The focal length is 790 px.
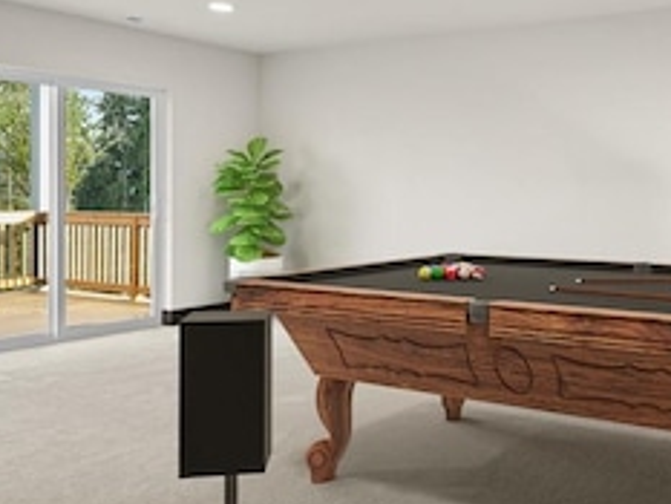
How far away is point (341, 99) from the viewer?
7.29 metres

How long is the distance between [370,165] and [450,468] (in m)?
4.14

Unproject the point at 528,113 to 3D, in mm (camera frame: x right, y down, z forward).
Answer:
(1557, -1107, 6073)

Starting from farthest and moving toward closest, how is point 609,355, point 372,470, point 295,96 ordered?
point 295,96 → point 372,470 → point 609,355

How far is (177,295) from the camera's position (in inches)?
294

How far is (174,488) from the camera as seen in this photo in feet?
11.1

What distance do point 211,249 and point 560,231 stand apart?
3.32 m

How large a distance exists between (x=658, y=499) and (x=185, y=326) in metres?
1.96

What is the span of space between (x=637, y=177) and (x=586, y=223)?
0.55m

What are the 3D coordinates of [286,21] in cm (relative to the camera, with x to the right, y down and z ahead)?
(-34, -183, 636)

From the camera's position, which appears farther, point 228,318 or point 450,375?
point 450,375

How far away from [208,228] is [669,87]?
4.29m

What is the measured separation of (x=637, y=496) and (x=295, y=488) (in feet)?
4.37

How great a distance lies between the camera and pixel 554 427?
12.4 ft

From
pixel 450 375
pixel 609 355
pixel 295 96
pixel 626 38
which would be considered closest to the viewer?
pixel 609 355

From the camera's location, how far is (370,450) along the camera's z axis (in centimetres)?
367

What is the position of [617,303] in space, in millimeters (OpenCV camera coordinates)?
(978, 183, 2596)

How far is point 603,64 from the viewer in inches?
222

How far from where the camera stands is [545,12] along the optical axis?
221 inches

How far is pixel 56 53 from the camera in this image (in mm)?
6502

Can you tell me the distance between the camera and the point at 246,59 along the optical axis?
783 cm

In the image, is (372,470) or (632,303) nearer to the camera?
(632,303)

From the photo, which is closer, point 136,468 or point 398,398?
point 136,468
